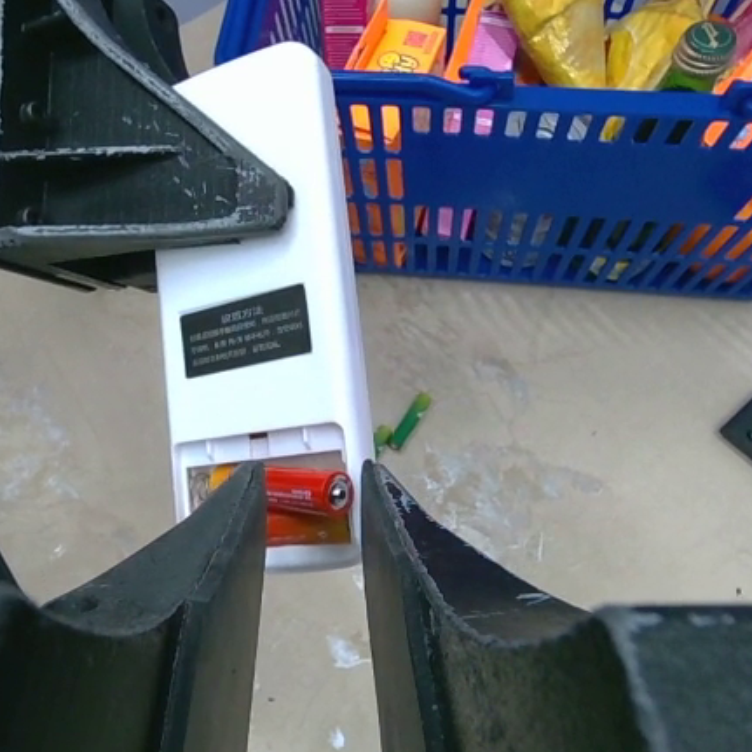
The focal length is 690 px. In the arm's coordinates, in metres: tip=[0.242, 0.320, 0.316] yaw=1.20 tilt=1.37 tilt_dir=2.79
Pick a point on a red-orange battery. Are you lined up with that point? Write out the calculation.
Red-orange battery: at (297, 489)
Spot straight below the gripper: (313, 488)
Error right in the picture ≈ -0.004 m
Error up in the picture ≈ 0.001 m
Picture right, in the arm's axes = (cos(yaw), sin(yaw)) = (cos(1.20), sin(1.20)) = (0.362, 0.932)
Picture up, in the arm's axes = (-sin(yaw), cos(yaw)) = (-0.932, 0.362)
Move = error right × picture right + error up × picture up = -0.004 × (0.362, 0.932) + 0.001 × (-0.932, 0.362) = (-0.002, -0.003) m
Target = tip + move = (0.242, 0.320) + (-0.002, -0.003) = (0.240, 0.317) m
Length of the move = √((-0.002)² + (-0.003)²) = 0.004 m
Lined up (within 0.02 m)? 0.004 < 0.02, so yes
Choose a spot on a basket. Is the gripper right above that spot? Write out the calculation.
Basket: at (550, 199)
Spot straight below the gripper: (313, 488)
Error right in the picture ≈ 0.126 m
Error up in the picture ≈ 0.240 m
Picture right, in the arm's axes = (cos(yaw), sin(yaw)) = (cos(1.20), sin(1.20)) = (0.362, 0.932)
Picture up, in the arm's axes = (-sin(yaw), cos(yaw)) = (-0.932, 0.362)
Move = error right × picture right + error up × picture up = 0.126 × (0.362, 0.932) + 0.240 × (-0.932, 0.362) = (-0.178, 0.204) m
Target = tip + move = (0.242, 0.320) + (-0.178, 0.204) = (0.064, 0.524) m
Length of the move = √((-0.178)² + 0.204²) = 0.271 m
Lined up (within 0.02 m)? 0.271 ≥ 0.02, so no
